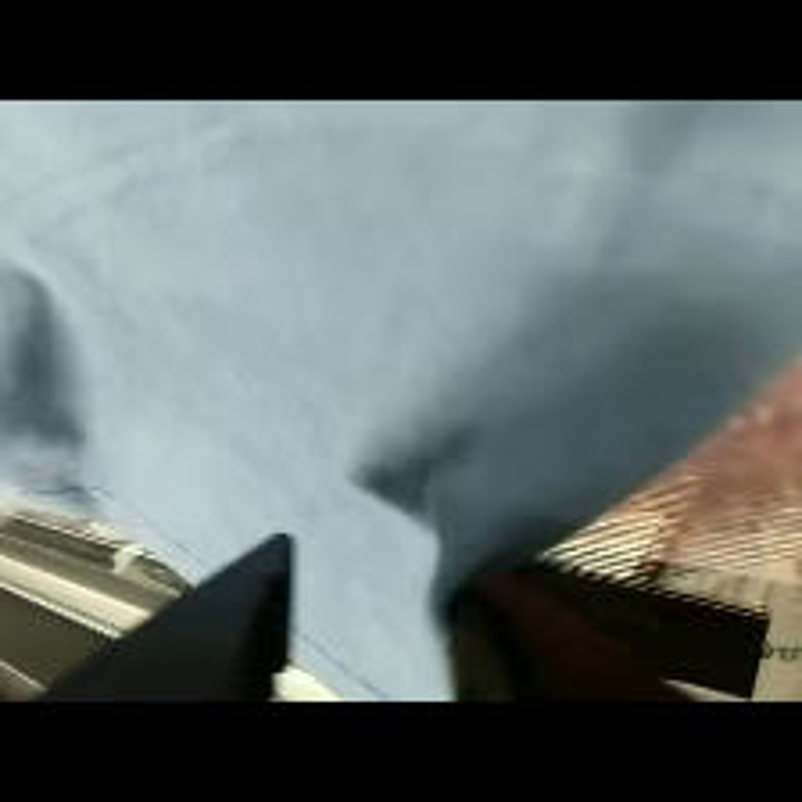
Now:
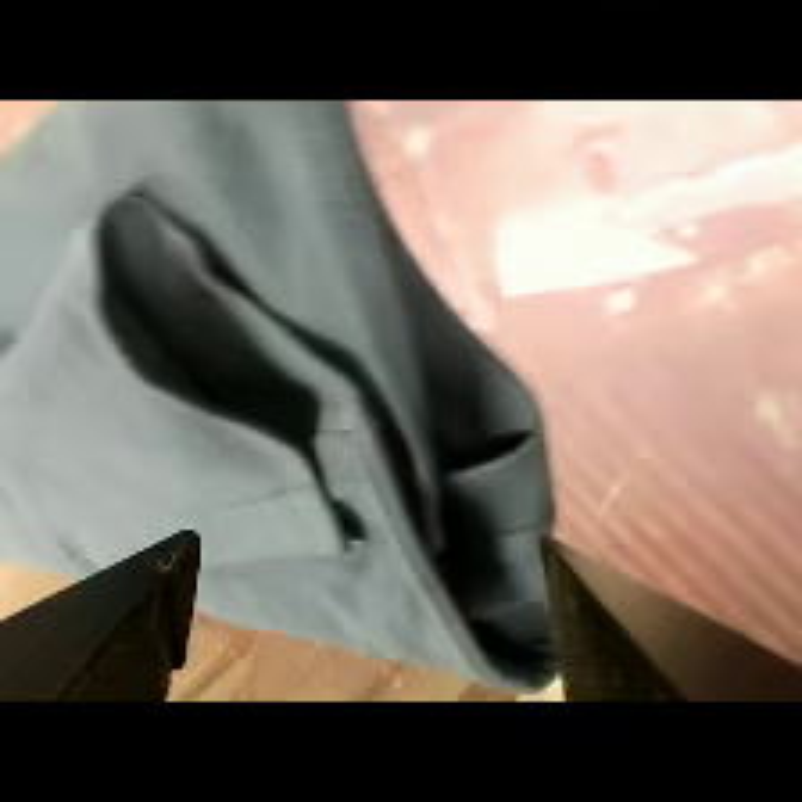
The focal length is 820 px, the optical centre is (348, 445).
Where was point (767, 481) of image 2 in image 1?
out of view
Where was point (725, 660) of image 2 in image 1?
on the gripper
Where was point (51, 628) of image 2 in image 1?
on the gripper
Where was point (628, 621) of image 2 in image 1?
on the gripper
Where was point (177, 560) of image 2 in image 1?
on the gripper
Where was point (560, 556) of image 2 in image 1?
on the gripper
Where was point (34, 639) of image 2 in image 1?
on the gripper
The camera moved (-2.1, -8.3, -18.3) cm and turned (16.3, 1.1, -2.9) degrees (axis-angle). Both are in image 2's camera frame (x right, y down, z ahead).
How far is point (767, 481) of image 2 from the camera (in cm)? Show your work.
Same point in image 1: out of view, so can't triangulate
Depth by eye ~ 20.5 cm
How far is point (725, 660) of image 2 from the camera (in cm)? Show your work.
Same point in image 1: it moves with the camera, so can't triangulate
Depth by eye ~ 13.7 cm
